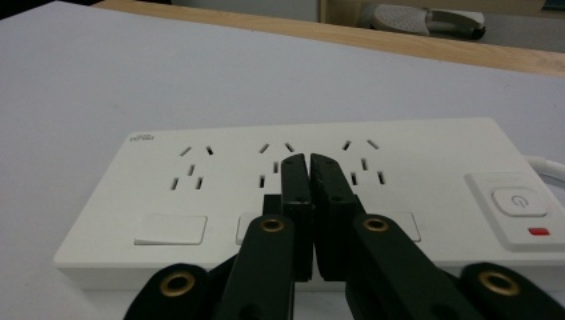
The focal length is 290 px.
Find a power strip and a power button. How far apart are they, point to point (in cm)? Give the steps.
Power strip: at (440, 175), depth ≈ 13.4 cm
Power button: at (519, 202), depth ≈ 11.8 cm
Difference across the image ≈ 2.6 cm
Depth difference = 13.4 - 11.8 = 1.6 cm
Distance = √(difference across the image² + depth difference²) = √(2.6² + 1.6²) = 3.1 cm
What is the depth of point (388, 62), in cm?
26.1
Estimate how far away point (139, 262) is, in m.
0.116
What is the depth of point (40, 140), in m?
0.218
